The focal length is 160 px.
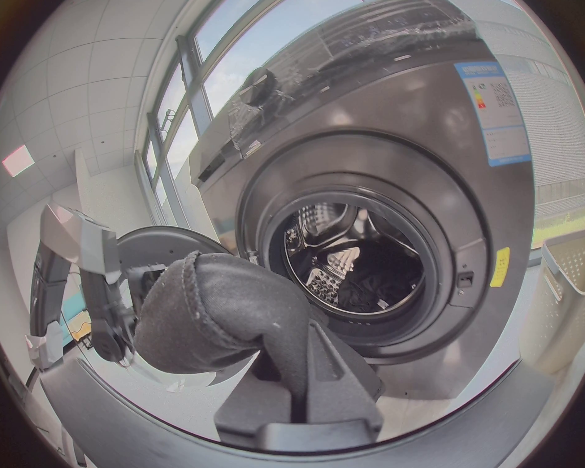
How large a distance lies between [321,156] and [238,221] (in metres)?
0.222

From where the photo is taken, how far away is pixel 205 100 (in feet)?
3.615

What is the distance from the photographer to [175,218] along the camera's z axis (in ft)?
7.295

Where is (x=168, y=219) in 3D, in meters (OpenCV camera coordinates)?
(-2.443, -0.278, 2.691)

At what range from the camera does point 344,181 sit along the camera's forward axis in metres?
0.191

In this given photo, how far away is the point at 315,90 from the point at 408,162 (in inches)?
5.29

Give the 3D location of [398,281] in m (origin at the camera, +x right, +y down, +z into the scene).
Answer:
(0.296, 0.132, 0.387)

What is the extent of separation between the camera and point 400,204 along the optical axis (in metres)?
0.163

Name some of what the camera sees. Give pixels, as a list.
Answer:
- garment [225,312]

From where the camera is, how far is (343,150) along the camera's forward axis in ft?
0.564

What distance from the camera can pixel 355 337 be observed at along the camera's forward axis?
0.289 m

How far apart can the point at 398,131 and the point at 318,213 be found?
0.445m

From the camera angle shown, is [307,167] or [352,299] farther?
[352,299]

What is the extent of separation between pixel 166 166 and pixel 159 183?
728 mm

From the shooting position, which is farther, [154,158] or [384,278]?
[154,158]

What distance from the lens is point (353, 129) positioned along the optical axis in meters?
0.153

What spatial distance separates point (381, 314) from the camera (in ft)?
1.014

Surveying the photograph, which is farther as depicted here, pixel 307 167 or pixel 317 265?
pixel 317 265
